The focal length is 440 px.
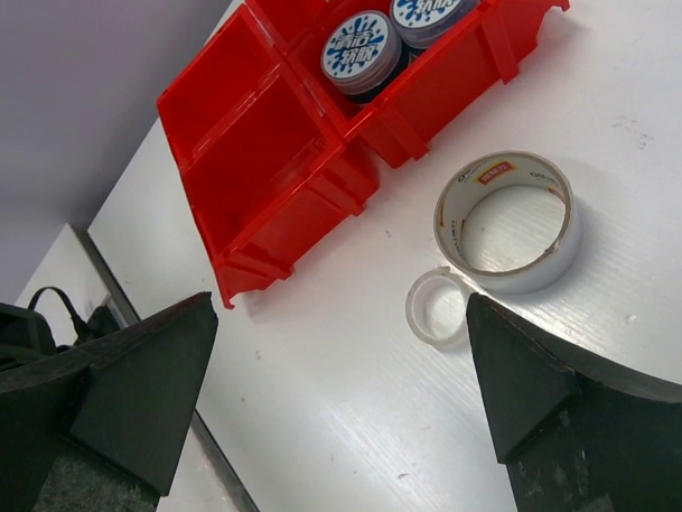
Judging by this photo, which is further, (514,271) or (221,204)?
(221,204)

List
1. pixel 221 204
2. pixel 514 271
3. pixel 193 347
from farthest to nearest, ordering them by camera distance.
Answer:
1. pixel 221 204
2. pixel 514 271
3. pixel 193 347

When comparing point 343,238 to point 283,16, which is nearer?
point 343,238

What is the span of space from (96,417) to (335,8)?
0.356m

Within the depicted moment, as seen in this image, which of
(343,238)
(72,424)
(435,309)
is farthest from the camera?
(343,238)

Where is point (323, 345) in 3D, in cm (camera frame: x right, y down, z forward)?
(-1.5, 7.3, 36.2)

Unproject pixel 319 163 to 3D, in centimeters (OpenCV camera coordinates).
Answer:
(-1.5, -6.6, 31.3)

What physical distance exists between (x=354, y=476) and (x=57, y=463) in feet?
0.908

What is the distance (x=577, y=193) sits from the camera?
0.284 meters

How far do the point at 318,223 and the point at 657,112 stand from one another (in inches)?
9.91

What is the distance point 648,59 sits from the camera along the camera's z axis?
281 mm

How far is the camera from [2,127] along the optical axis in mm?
558

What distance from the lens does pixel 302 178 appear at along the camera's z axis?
317 millimetres

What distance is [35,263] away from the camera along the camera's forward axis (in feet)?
2.182

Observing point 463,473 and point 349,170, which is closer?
point 463,473

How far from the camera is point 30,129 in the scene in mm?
576

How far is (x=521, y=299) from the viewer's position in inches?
11.27

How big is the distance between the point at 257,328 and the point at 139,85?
432 mm

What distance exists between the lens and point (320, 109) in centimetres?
32.7

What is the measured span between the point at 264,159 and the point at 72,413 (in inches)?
14.43

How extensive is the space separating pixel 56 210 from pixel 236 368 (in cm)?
42.9

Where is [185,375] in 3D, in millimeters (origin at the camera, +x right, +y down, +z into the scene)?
(-44, 34, 126)

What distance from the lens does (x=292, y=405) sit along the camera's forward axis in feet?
1.190
